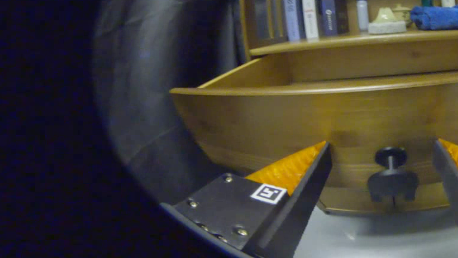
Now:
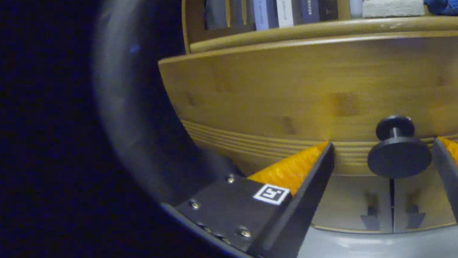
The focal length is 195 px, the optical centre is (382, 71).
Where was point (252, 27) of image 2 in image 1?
[286, 39]
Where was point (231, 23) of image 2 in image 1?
[273, 35]
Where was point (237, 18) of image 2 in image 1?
[276, 31]
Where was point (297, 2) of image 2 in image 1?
[320, 20]
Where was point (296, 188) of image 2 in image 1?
on the gripper
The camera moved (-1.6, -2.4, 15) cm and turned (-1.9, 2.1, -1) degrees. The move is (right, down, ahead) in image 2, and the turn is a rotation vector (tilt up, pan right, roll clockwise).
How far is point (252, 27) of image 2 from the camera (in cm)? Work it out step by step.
Match in image 1: (286, 39)
Lens distortion: too large to triangulate
Depth by eye ≈ 32.4 cm
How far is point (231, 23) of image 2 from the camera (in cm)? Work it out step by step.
Match in image 1: (273, 35)
Lens distortion: too large to triangulate
Depth by eye ≈ 25.9 cm
